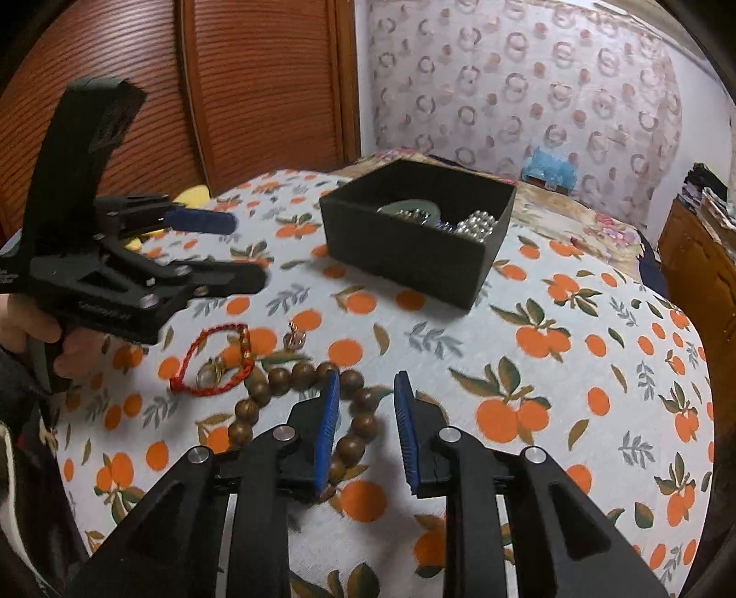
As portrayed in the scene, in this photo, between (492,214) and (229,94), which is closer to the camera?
(492,214)

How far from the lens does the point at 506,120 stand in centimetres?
142.8

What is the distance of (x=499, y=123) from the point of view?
146.9cm

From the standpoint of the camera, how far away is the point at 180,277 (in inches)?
4.11

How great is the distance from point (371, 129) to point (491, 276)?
2307 millimetres

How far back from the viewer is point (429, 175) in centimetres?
26.2

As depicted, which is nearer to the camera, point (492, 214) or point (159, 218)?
point (159, 218)

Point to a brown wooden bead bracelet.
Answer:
(303, 376)

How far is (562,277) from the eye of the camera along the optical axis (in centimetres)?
21.2

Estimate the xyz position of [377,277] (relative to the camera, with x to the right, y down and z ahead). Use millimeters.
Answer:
(9, -26, 221)

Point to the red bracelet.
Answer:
(212, 364)

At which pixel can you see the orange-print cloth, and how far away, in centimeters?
[575, 368], 14.9 centimeters

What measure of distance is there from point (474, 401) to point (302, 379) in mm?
96

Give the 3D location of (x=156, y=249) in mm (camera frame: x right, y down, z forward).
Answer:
(-282, -82, 297)

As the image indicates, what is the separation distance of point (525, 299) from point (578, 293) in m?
0.062

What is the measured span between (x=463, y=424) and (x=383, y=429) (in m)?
0.043

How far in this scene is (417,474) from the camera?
68 mm

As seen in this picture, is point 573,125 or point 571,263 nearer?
point 571,263

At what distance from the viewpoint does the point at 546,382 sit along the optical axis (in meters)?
0.146

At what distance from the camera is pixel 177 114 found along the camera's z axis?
57.5 centimetres
